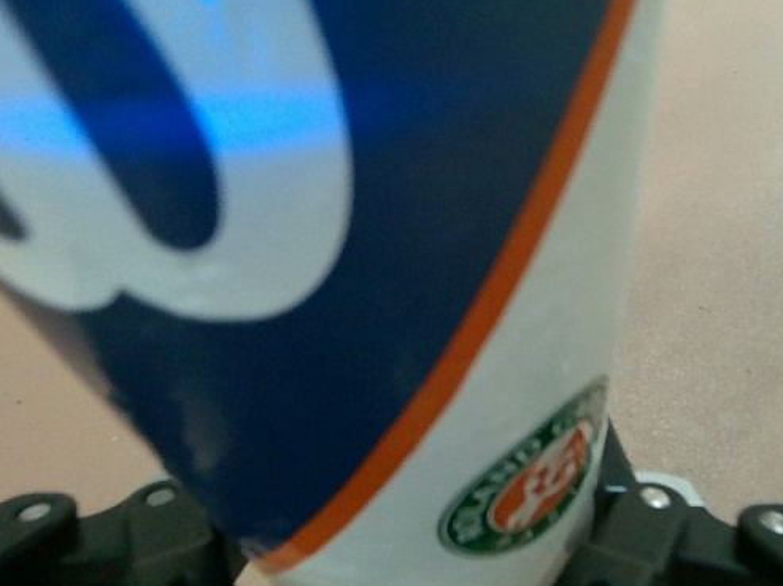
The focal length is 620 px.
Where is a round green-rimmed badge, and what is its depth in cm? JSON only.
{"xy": [528, 488], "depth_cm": 7.7}
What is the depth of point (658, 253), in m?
0.262
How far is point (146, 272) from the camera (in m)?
0.070
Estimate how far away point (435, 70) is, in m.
0.064
